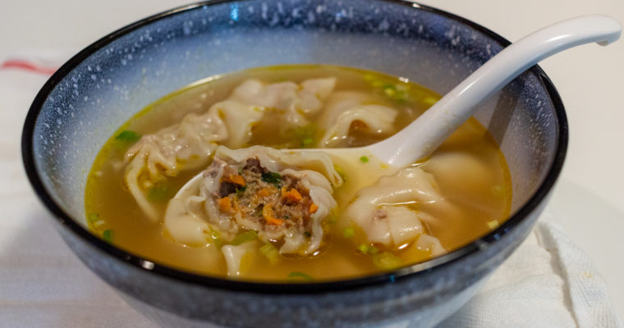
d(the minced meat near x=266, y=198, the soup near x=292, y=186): 9mm
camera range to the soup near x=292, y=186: 228mm
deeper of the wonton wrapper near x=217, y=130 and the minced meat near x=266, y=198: The wonton wrapper
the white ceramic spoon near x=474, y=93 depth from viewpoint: 235mm
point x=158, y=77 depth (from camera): 271mm
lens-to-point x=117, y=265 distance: 171mm
